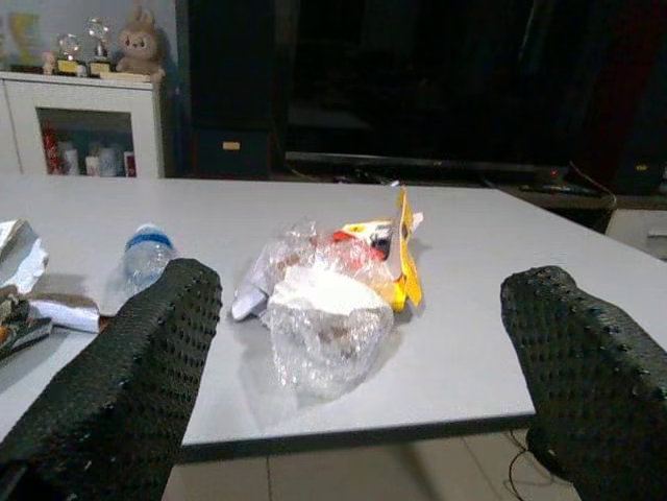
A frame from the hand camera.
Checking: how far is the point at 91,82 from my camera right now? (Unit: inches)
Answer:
43.3
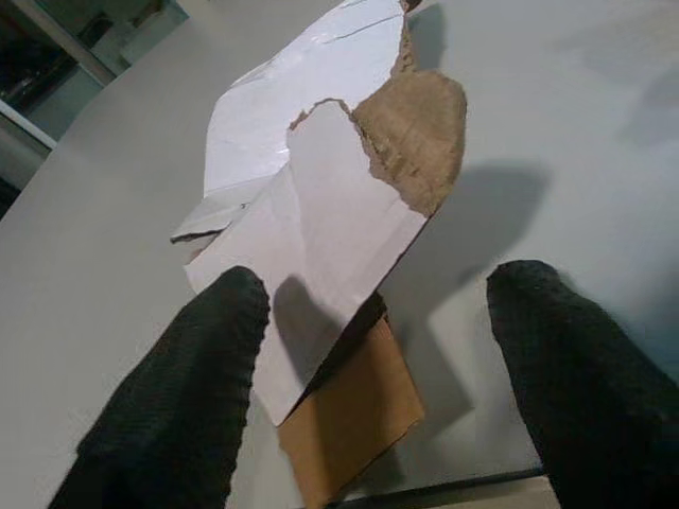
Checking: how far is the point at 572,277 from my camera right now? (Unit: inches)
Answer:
4.0
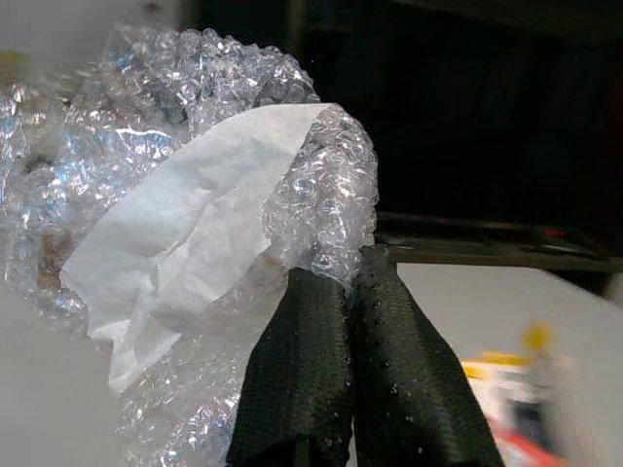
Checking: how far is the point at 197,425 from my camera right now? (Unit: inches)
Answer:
4.1
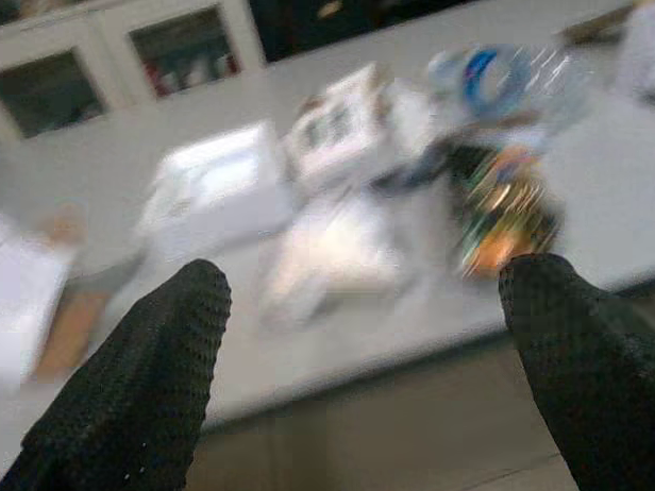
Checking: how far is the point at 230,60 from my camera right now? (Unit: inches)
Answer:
45.5
